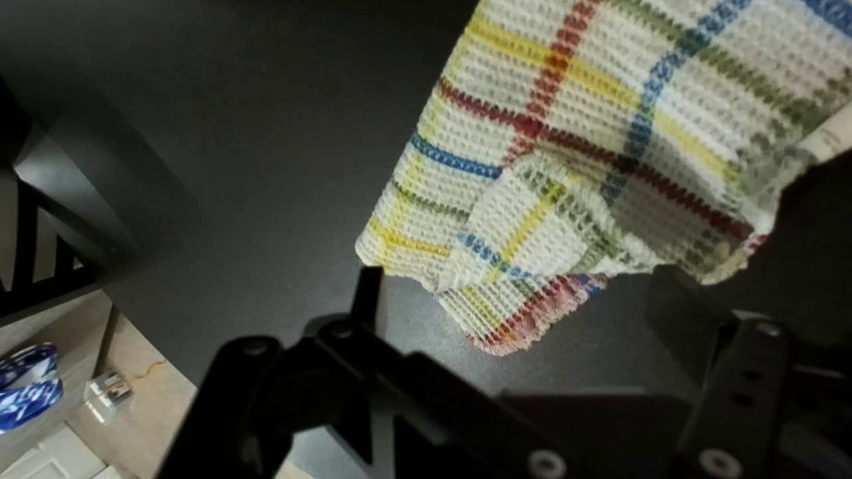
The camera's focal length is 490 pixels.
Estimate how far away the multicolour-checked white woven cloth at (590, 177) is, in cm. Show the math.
True size ≈ 16.1 cm
Endpoints: (393, 177), (795, 177)
Apparent size = 795 - 393 = 402 px
Distance from the camera = focal length * true size / apparent size = 490 * 16.1 / 402 = 19.6 cm
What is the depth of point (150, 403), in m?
2.67
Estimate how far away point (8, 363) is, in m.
1.74
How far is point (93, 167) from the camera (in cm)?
46.1
